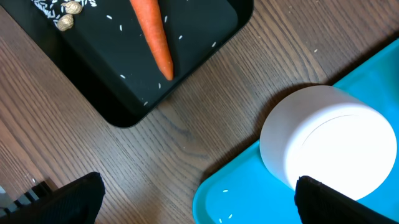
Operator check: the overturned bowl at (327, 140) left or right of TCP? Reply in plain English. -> Relative to the gripper, the overturned bowl at (327, 140) is on the right.
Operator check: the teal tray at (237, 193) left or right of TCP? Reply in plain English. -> Relative to the gripper, the teal tray at (237, 193) is on the right.
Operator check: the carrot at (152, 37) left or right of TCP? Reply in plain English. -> Relative to the gripper, the carrot at (152, 37) is on the left.
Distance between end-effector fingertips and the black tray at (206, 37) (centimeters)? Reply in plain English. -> The black tray at (206, 37) sits 17.3 centimeters from the gripper's fingertips.
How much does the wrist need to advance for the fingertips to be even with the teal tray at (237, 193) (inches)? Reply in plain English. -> To be level with the teal tray at (237, 193), the gripper must still advance 4.2 inches.
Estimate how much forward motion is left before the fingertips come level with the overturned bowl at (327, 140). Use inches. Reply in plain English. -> The along-axis distance from the fingertips to the overturned bowl at (327, 140) works out to 2.8 inches.
